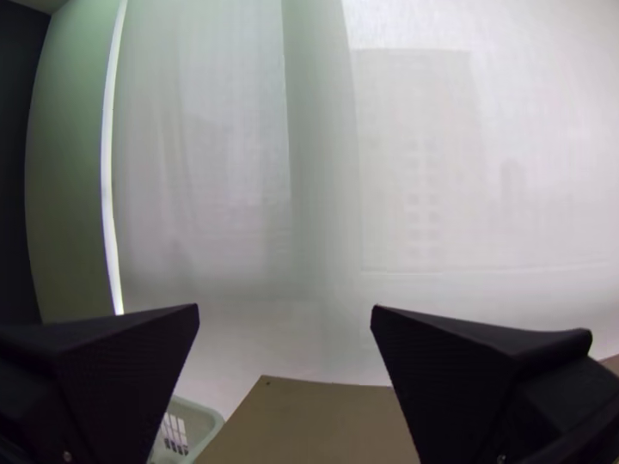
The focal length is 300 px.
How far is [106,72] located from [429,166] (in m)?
0.838

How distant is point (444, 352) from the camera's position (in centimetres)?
6.6

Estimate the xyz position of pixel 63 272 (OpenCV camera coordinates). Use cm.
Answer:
(-77.3, 12.7, 69.3)

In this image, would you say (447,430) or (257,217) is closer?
(447,430)

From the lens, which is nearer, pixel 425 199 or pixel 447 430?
pixel 447 430

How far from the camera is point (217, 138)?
0.554 meters

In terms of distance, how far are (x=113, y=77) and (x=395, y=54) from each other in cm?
70.6

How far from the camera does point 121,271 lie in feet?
2.099

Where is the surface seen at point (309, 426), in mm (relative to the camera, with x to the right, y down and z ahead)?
(7, 300, 388)

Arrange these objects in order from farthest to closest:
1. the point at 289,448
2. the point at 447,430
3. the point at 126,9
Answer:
the point at 126,9 > the point at 289,448 > the point at 447,430

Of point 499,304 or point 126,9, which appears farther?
point 126,9

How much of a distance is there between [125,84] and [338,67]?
21.34 inches

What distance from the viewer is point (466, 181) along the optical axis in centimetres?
47.2

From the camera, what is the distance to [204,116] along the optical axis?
0.555 metres

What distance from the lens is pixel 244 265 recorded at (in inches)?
22.35

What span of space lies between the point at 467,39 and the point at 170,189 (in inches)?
27.44

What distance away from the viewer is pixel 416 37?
0.456 meters

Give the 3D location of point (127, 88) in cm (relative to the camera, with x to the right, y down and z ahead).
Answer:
(-45.6, -37.6, 59.0)

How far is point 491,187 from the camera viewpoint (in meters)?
0.462

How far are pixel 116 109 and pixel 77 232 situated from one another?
36.6 centimetres

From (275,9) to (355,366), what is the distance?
75.9cm

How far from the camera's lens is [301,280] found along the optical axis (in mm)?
548

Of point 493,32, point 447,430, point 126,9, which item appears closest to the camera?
point 447,430
